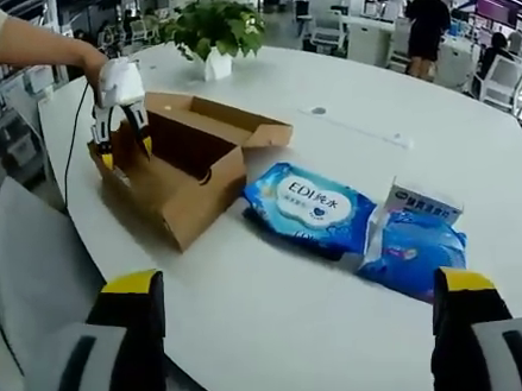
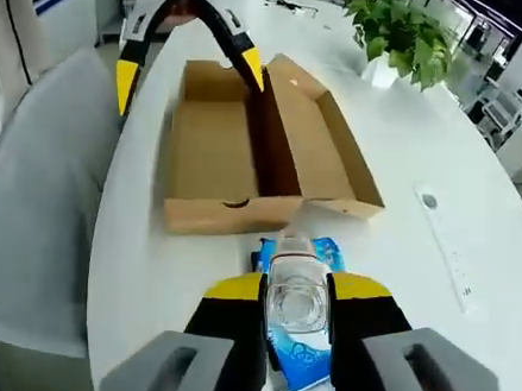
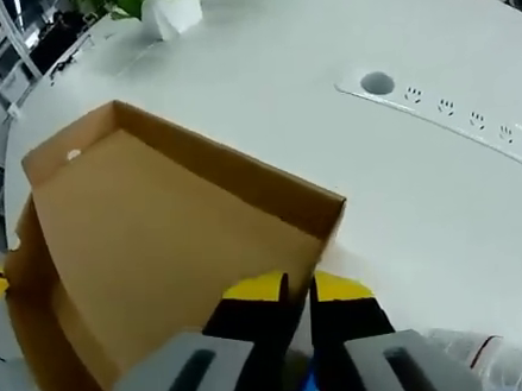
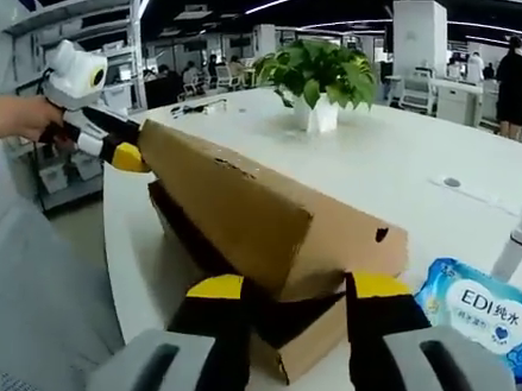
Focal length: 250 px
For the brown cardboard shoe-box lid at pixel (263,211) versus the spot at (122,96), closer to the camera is the brown cardboard shoe-box lid at pixel (263,211).
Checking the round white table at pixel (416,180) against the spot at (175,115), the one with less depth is the round white table at pixel (416,180).
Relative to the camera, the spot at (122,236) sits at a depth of 37 cm.
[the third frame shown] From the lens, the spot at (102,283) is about 16 cm away.
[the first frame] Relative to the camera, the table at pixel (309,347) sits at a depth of 24 cm.
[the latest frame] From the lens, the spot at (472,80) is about 324 cm away.
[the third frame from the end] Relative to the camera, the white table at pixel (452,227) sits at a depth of 41 cm.
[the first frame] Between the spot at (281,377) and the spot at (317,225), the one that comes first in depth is the spot at (281,377).
